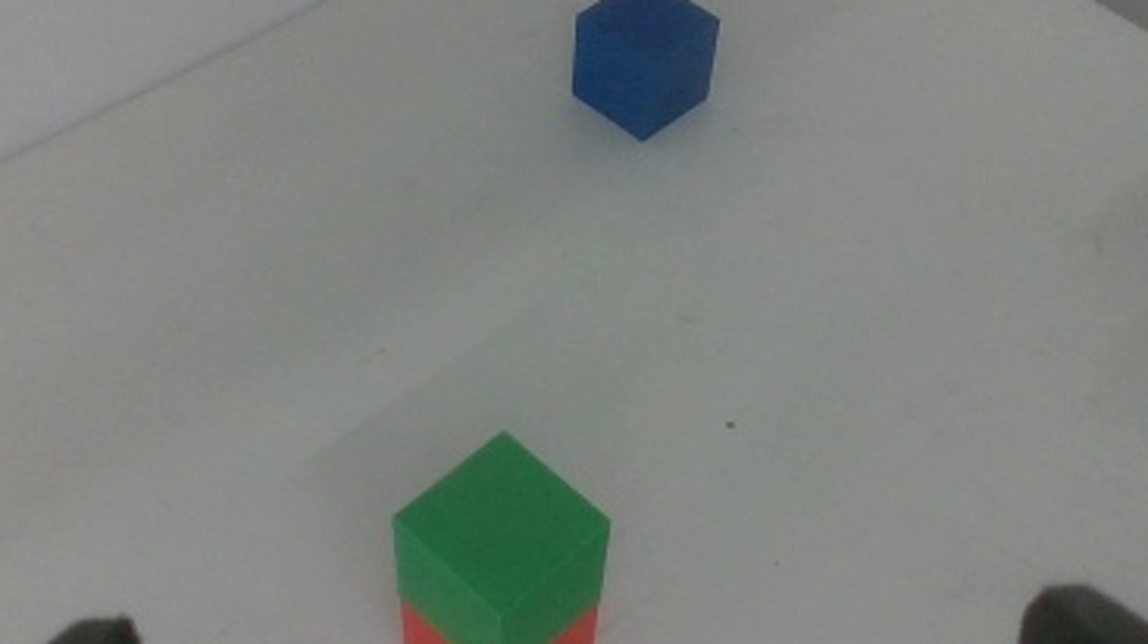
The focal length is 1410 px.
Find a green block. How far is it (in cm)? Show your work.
Location: (502, 539)
Edge pixels: (432, 485), (567, 620)
Span in the image = √((567 - 432)² + (620 - 485)²) = 191 px
Actual span ≈ 6.5 cm
Distance = focal length · actual span / span in the image = 1410 · 6.5 / 191 = 48.0 cm
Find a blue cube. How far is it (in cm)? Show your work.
Location: (649, 29)
Edge pixels: (583, 14), (702, 95)
Span in the image = √((702 - 583)² + (95 - 14)²) = 144 px
Actual span ≈ 7.5 cm
Distance = focal length · actual span / span in the image = 1410 · 7.5 / 144 = 73.4 cm
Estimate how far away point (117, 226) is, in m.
0.69
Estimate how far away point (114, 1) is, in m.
0.67
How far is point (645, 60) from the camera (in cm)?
68.5
